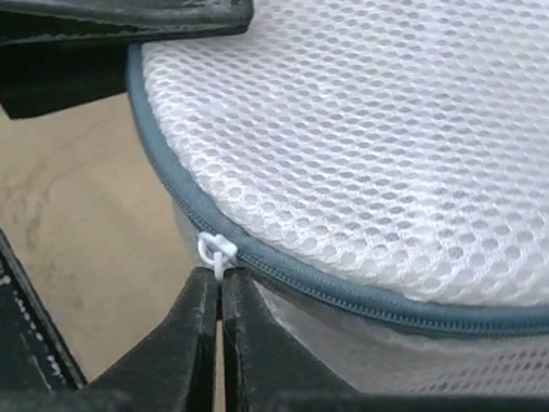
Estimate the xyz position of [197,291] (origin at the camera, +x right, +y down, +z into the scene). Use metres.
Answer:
(-0.015, 0.016, 0.122)

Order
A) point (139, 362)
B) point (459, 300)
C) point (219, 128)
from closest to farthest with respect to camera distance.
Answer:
point (139, 362) < point (459, 300) < point (219, 128)

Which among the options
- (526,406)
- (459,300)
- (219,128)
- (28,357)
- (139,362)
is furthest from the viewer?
(28,357)

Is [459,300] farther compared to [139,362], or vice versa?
[459,300]

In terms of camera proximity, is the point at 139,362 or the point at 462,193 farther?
the point at 462,193

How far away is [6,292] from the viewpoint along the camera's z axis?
1.229ft

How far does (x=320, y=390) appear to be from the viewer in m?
0.080

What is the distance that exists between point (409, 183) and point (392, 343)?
0.112 feet

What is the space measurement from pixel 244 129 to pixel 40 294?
0.861ft

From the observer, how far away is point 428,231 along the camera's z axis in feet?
0.436

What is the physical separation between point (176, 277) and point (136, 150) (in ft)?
0.309

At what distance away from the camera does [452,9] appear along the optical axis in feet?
0.553

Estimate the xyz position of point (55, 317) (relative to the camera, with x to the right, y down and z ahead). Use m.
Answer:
(-0.125, 0.064, 0.356)

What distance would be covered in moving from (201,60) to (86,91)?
0.048m

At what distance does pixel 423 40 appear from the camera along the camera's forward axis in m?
0.164

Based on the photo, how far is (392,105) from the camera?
153 mm

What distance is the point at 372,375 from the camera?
156 mm

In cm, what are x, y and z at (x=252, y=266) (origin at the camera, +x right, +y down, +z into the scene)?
(-0.5, 1.3, 13.7)

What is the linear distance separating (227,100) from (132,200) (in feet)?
0.742

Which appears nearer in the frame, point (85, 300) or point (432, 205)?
point (432, 205)

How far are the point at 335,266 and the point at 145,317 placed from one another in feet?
0.727

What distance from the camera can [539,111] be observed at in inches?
5.84

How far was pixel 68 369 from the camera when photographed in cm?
33.4
